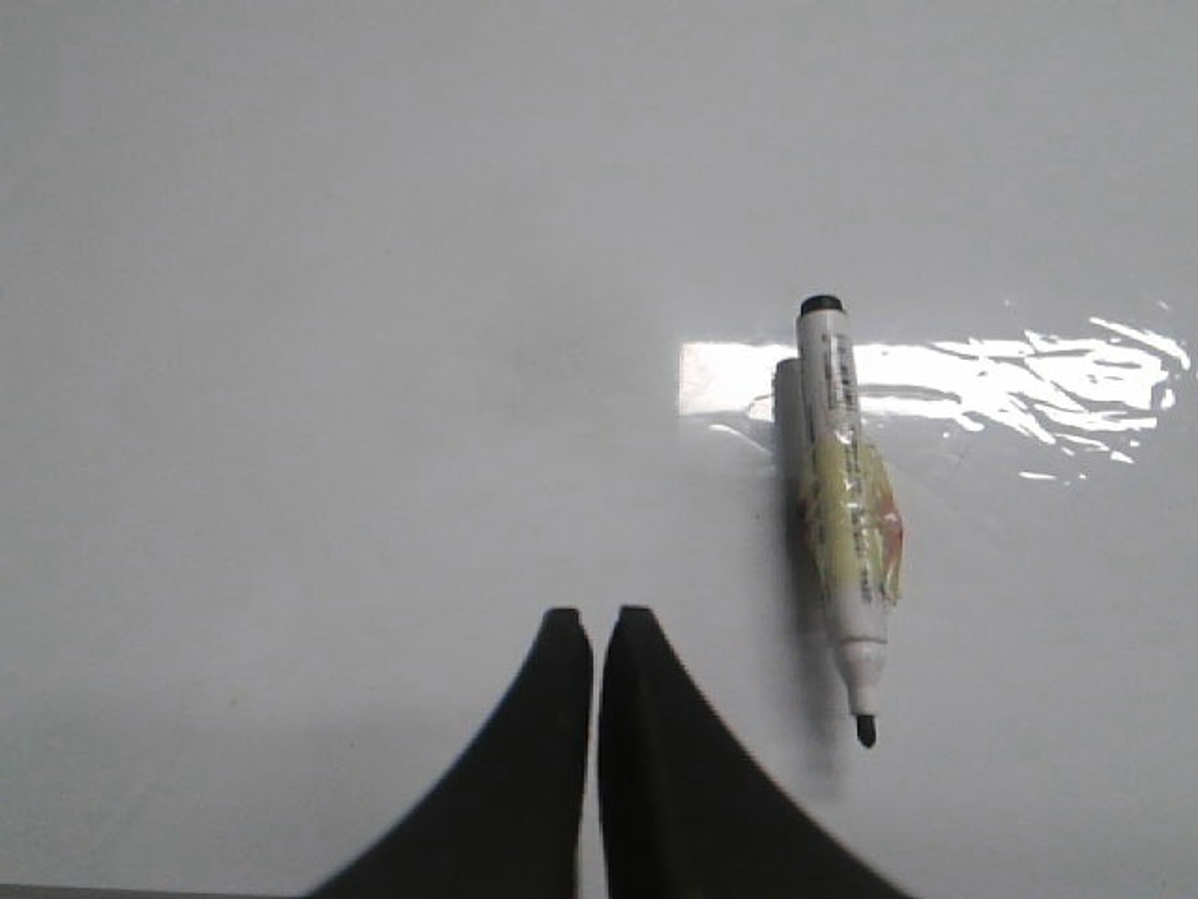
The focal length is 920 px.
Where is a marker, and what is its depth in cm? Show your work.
Position in the image: (854, 529)
Edges: (803, 302), (883, 663)
Apparent size = √((883 − 803)² + (663 − 302)²) = 370 px
Actual size ≈ 11.1 cm
Distance from the camera = focal length × actual size ÷ apparent size = 920 × 11.1 ÷ 370 = 27.6 cm
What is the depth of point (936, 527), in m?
0.285
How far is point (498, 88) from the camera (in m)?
0.349
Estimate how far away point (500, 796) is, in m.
0.073
